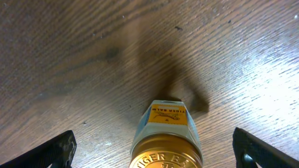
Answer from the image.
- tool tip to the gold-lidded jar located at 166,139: 0.02 m
